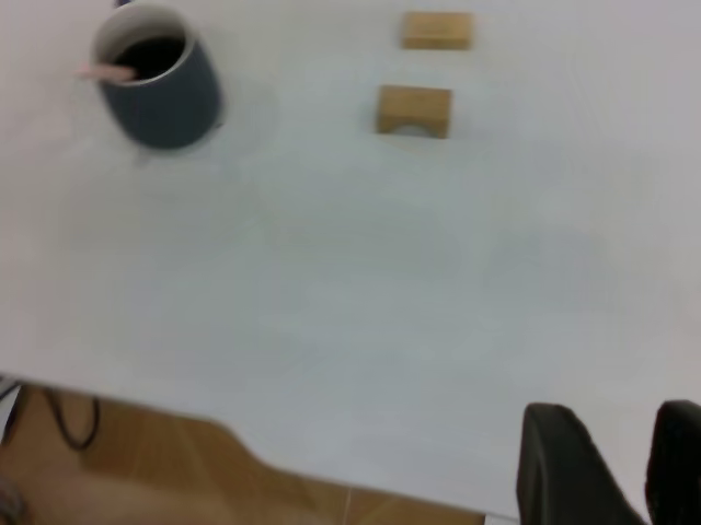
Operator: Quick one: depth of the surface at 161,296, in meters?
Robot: The camera is 0.489 meters from the surface at 161,296.
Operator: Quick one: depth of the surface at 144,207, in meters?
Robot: The camera is 0.520 meters from the surface at 144,207.
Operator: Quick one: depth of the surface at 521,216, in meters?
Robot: The camera is 0.496 meters from the surface at 521,216.
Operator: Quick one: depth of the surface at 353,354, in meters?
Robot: The camera is 0.462 meters from the surface at 353,354.
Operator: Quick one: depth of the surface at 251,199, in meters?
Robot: The camera is 0.514 meters from the surface at 251,199.
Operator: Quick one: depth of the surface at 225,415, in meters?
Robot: The camera is 0.453 meters from the surface at 225,415.
